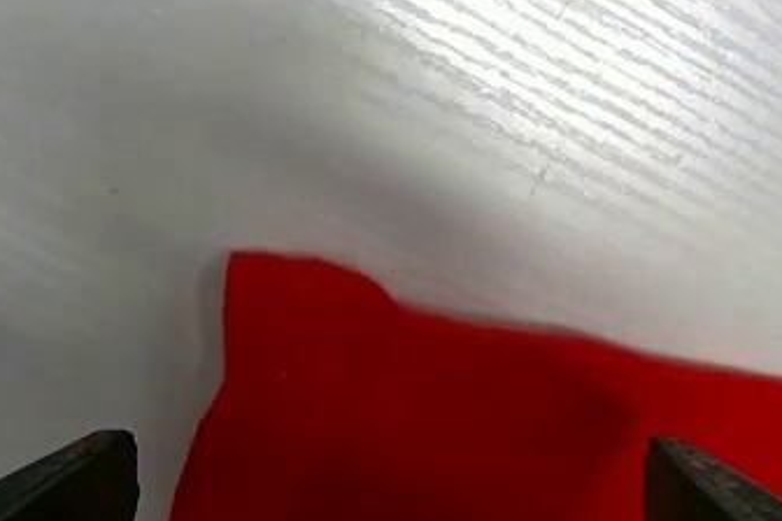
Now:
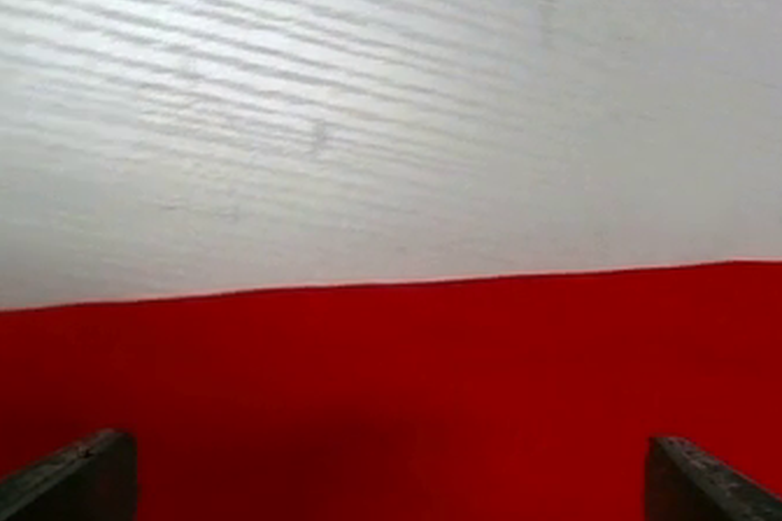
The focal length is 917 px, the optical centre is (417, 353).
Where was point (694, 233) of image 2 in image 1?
out of view
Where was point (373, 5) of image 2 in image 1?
out of view
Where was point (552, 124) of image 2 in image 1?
out of view
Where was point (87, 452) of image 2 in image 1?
on the gripper
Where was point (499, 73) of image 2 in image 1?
out of view
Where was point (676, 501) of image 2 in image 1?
on the gripper
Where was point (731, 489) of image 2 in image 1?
on the gripper
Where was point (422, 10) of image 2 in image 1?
out of view
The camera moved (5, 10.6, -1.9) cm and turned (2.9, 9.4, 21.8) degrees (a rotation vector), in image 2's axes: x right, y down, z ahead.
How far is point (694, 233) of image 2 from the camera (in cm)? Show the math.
Same point in image 1: out of view, so can't triangulate
Estimated depth ~ 25.3 cm
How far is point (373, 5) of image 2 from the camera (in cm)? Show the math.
Same point in image 1: out of view, so can't triangulate
Estimated depth ~ 20.7 cm
